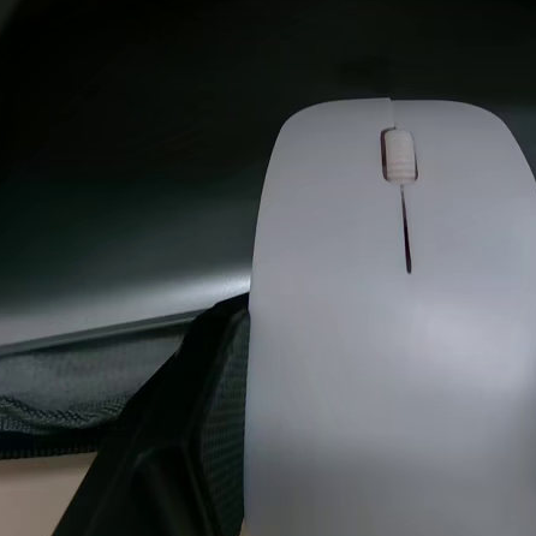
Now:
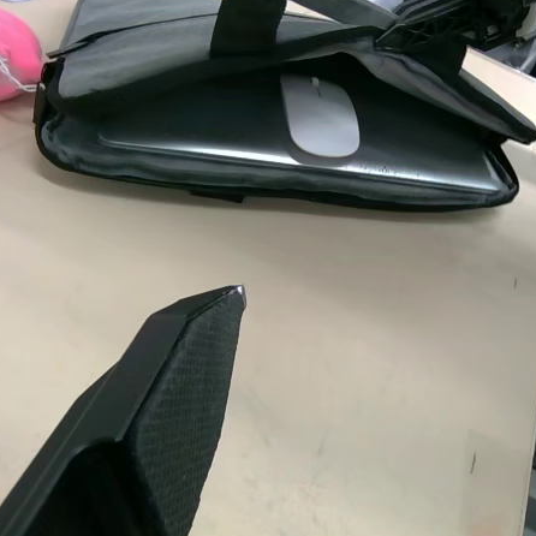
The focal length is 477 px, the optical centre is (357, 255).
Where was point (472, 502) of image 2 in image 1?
out of view
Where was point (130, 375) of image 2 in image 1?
on the gripper
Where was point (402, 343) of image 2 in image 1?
out of view
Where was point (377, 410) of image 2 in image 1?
out of view
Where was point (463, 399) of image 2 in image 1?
out of view
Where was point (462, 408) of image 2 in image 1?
out of view
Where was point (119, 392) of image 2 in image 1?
on the gripper
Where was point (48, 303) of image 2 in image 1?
out of view
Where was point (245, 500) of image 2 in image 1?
out of view
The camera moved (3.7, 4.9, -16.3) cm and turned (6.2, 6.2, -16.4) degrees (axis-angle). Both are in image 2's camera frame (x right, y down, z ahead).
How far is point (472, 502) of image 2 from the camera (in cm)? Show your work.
In image 1: out of view, so can't triangulate
Depth by eye ≈ 22.0 cm
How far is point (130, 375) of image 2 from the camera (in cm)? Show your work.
In image 1: it moves with the camera, so can't triangulate
Depth by eye ≈ 6.5 cm
